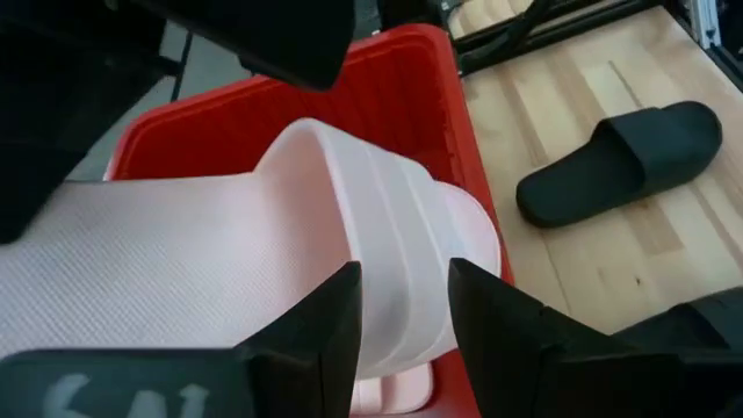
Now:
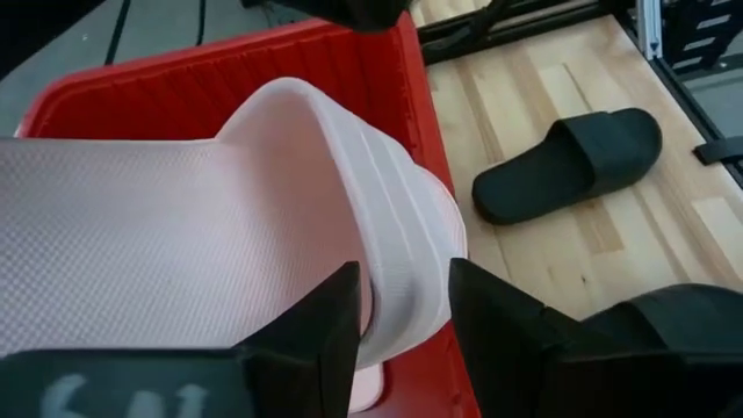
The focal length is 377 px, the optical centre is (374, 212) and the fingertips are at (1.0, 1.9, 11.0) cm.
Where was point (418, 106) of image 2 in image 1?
[454, 118]
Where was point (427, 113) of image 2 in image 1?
[463, 124]
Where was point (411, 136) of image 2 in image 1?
[448, 146]
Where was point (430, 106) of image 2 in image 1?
[465, 117]
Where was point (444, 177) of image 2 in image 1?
[479, 185]
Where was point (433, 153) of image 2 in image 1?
[469, 163]
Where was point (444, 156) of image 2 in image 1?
[480, 164]
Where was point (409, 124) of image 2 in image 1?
[446, 136]
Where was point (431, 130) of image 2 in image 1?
[466, 141]
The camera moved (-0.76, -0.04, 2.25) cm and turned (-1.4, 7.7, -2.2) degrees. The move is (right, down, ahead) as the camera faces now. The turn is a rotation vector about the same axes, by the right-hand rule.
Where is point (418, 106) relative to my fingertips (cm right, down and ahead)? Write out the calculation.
In image 1: (454, 118)
Lens distortion: small, but there's too little parallax to triangulate reliably
Depth by eye ≈ 32.8 cm
Right of the camera = (x - centre x) · depth / focal length = (418 - 374) · 32.8 / 377 = 3.8 cm
Down from the camera = (y - centre y) · depth / focal length = (106 - 212) · 32.8 / 377 = -9.2 cm
Offset = (right, down, depth) - fingertips = (3.8, -9.2, 32.8) - (1.0, 1.9, 11.0) = (2.8, -11.1, 21.8) cm
Is that point where the fingertips would close? no
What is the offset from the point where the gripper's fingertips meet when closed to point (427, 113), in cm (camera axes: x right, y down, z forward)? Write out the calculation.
In image 1: (463, 124)
Lens distortion: small
Without the rotation = (463, 124) rotated by (1.4, -7.7, 2.2) degrees = (415, 119)
Parallax in x = 415 - 427 = -12 px
Pixels from centre = 415 - 374 = 41 px
Depth = (focal length · move right - pixels from centre · move ahead) / parallax = (377 · (-0.76) - 41 · 2.25) / (-12) = (-286.52 - 92.25) / (-12) = -378.77 / (-12) = 31.6 cm
Right of the camera = (x - centre x) · depth / focal length = (427 - 374) · 31.6 / 377 = 4.4 cm
Down from the camera = (y - centre y) · depth / focal length = (113 - 212) · 31.6 / 377 = -8.3 cm
Offset = (right, down, depth) - fingertips = (4.4, -8.3, 31.6) - (1.0, 1.9, 11.0) = (3.4, -10.2, 20.6) cm
Is that point where the fingertips would close? no
